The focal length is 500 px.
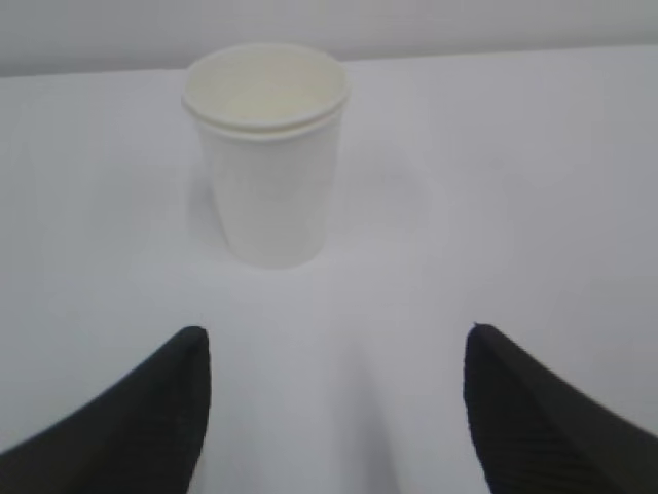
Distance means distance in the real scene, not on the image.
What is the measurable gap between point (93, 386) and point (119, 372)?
0.011 meters

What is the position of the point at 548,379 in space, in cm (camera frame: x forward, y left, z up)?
(9.0, -3.9, -2.6)

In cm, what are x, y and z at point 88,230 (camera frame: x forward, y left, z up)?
(27.8, 13.1, 0.0)

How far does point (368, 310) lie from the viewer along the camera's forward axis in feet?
0.783

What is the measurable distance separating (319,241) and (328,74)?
0.271 ft

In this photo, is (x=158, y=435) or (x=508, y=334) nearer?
(x=158, y=435)

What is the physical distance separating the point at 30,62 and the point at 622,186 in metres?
0.467

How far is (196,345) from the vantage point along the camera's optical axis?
10.7 centimetres

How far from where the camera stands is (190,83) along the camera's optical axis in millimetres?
217

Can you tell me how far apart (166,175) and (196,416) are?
238 mm

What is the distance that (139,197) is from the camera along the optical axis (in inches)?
11.84

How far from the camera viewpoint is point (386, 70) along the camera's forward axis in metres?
0.435

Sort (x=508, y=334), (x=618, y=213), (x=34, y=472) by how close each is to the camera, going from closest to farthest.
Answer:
(x=34, y=472)
(x=508, y=334)
(x=618, y=213)

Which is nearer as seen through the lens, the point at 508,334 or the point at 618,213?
the point at 508,334

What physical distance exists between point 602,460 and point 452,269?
193mm

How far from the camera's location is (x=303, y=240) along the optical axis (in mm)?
251

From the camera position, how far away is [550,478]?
0.077m

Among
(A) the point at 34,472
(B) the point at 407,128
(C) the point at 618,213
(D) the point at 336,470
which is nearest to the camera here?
(A) the point at 34,472

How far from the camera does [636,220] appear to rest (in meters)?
0.289

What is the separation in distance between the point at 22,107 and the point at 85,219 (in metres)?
0.156

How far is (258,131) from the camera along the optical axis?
198 mm

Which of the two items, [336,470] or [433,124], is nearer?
[336,470]

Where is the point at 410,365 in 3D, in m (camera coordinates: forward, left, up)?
(0.216, -0.035, -0.058)
